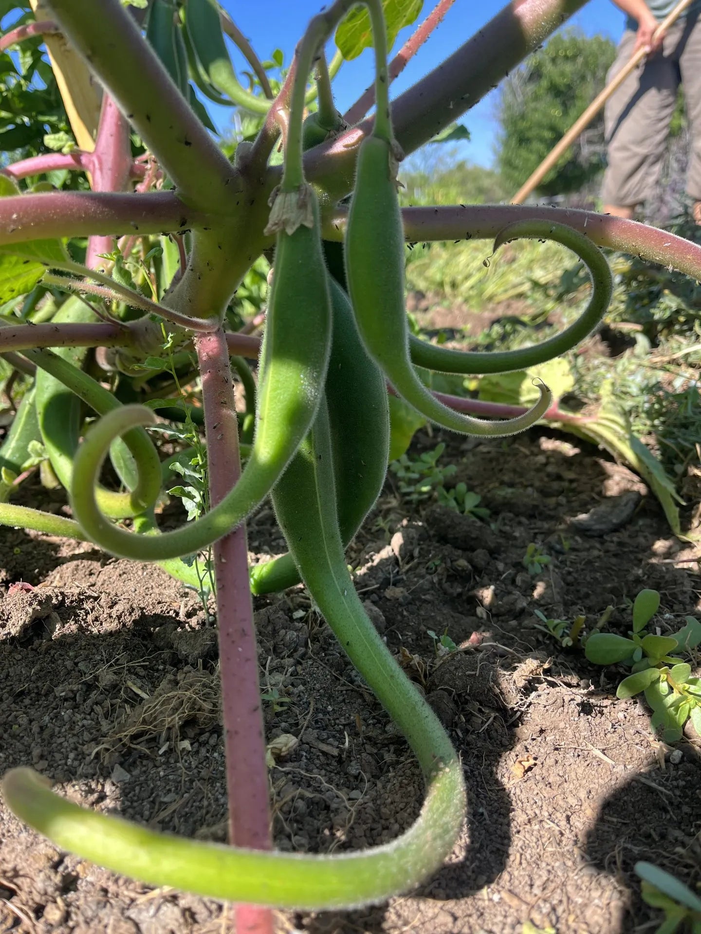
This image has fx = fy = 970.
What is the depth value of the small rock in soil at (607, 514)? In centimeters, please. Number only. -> 59.8
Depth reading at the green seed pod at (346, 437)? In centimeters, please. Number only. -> 40.9
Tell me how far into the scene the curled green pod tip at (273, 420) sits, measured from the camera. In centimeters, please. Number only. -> 33.6
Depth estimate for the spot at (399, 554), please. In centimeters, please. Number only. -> 53.4
